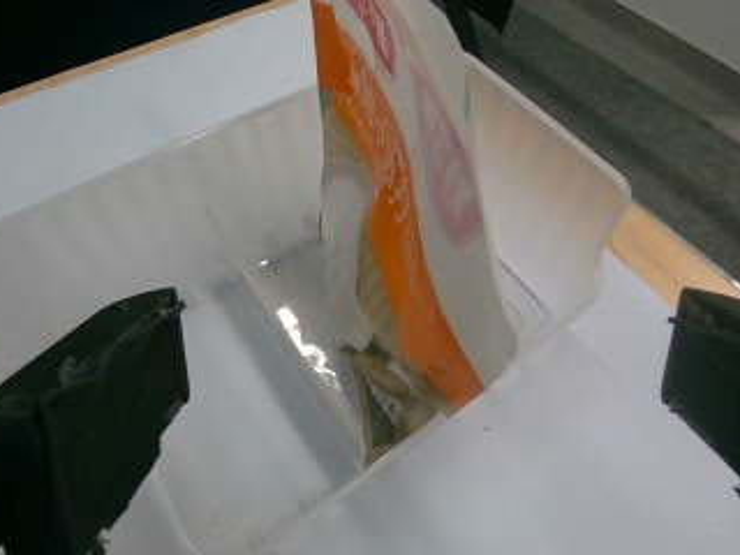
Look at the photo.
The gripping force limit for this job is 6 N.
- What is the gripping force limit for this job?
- 6 N
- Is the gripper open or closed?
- It is open
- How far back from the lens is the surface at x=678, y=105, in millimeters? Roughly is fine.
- Approximately 1304 millimeters
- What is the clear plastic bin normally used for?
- Holding or storing things
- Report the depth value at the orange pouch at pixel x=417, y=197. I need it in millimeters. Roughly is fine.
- Approximately 134 millimeters
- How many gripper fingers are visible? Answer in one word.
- Two
